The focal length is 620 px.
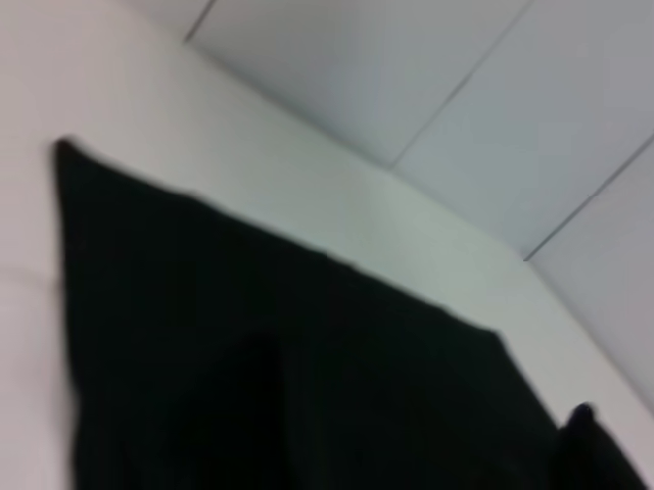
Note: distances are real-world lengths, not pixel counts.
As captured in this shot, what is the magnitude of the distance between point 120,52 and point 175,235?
11.18 inches

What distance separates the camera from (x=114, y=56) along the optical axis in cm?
59.1

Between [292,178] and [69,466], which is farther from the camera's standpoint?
[292,178]

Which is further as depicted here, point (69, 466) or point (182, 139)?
point (182, 139)

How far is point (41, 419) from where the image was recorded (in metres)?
0.254

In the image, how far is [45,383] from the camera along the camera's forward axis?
10.56 inches

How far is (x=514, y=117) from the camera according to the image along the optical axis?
3.353 ft

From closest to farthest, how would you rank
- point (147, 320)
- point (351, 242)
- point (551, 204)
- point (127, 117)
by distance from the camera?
point (147, 320) → point (127, 117) → point (351, 242) → point (551, 204)

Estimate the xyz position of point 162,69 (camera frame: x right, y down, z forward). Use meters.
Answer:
(-0.162, -0.186, 0.647)

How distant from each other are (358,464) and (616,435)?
0.515m

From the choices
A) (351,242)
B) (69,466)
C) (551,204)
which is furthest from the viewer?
(551,204)

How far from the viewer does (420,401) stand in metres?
0.466

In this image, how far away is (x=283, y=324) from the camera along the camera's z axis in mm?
419

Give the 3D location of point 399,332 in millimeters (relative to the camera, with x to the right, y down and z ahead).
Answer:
(68, 71, 533)

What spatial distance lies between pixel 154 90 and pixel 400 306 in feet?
1.010

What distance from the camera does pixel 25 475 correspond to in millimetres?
232

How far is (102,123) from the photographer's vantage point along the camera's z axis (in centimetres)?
47.7

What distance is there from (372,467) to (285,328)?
0.104 metres

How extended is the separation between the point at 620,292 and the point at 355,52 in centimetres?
60.8

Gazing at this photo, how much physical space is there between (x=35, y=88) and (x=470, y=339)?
17.87 inches

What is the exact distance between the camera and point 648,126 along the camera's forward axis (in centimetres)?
109.0

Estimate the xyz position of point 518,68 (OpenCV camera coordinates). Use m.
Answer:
(0.307, -0.279, 0.969)
